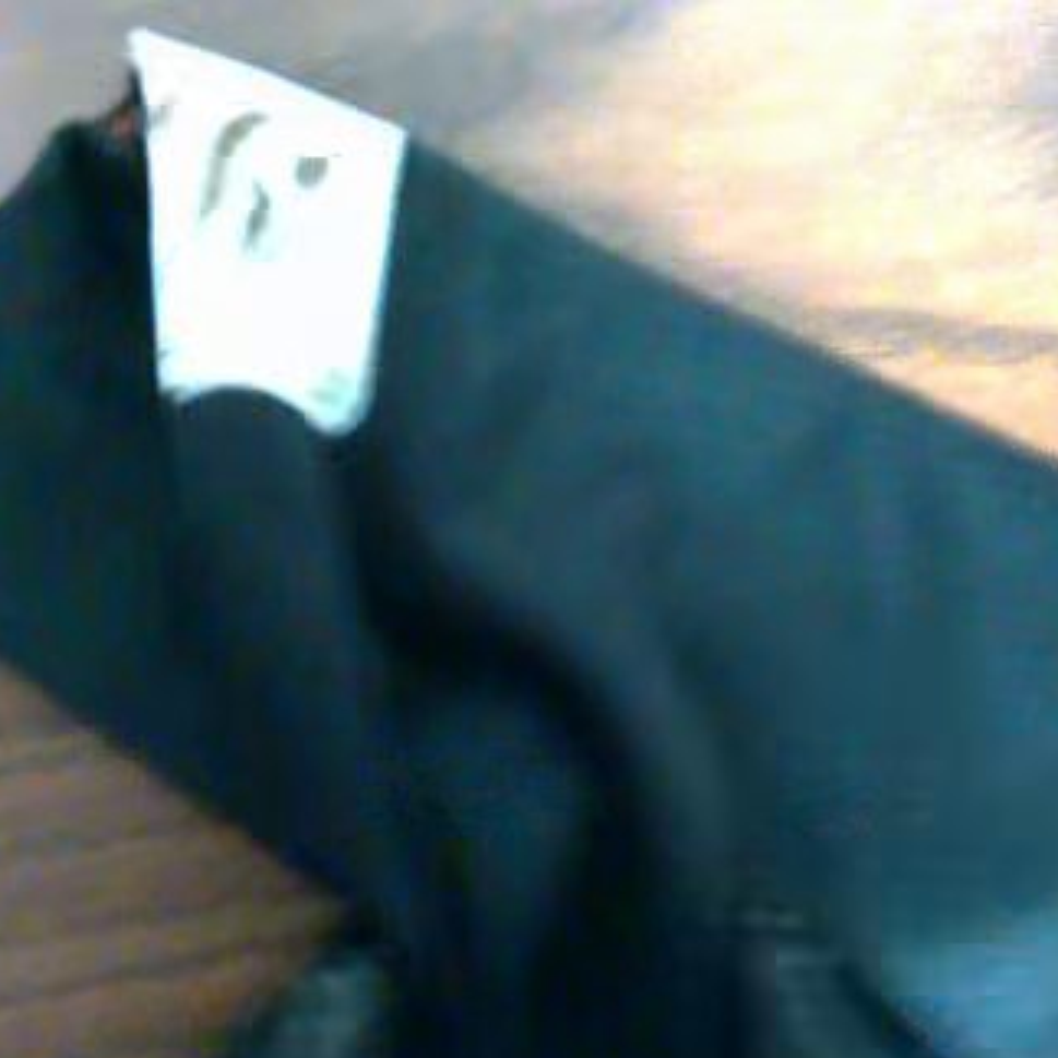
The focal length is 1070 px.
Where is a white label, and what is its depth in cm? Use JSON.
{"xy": [266, 244], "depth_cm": 10.7}
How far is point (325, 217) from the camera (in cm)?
10.9
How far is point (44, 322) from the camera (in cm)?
10.2
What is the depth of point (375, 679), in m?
0.10
